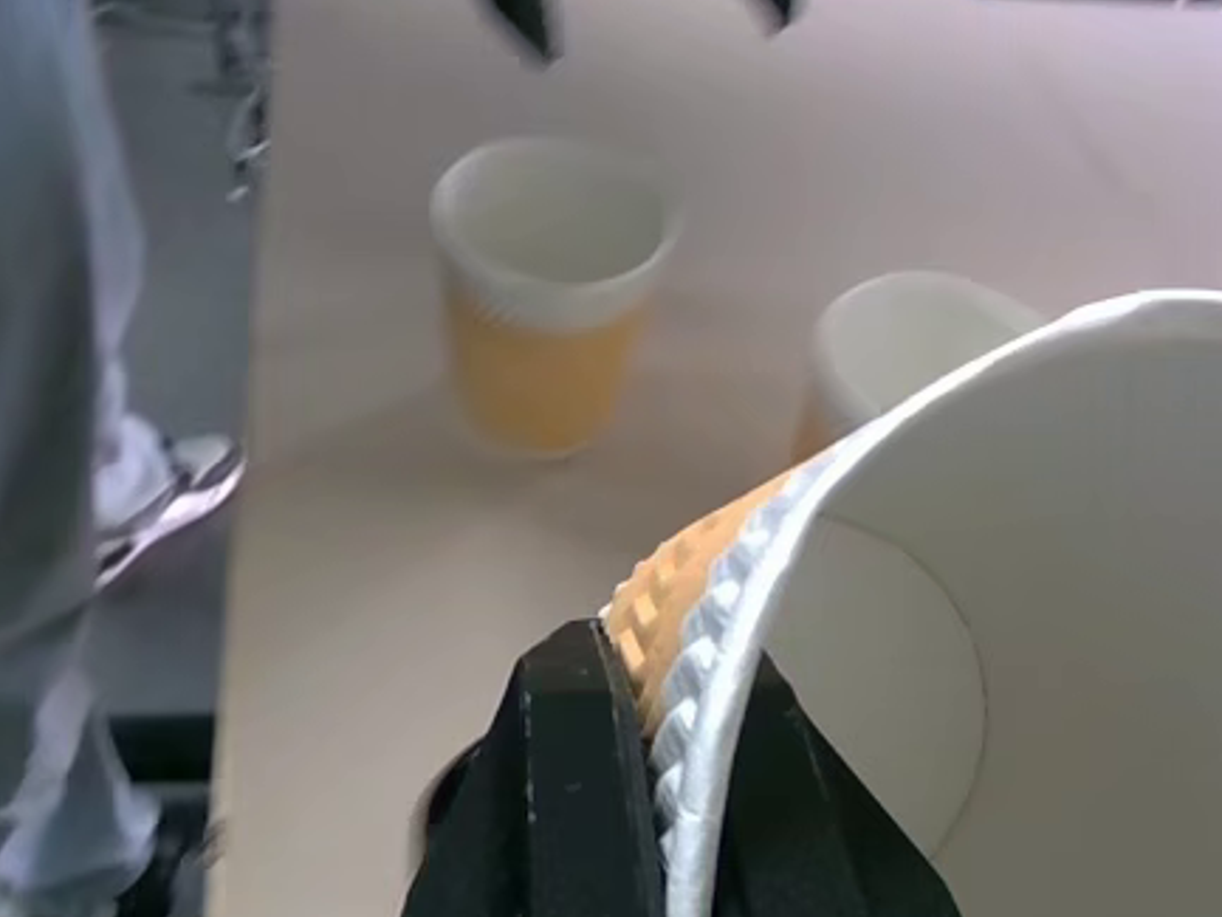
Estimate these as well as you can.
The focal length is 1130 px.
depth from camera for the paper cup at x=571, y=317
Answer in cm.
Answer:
roughly 34 cm
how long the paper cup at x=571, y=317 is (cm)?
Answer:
roughly 10 cm
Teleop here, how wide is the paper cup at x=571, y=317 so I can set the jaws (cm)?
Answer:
roughly 6 cm
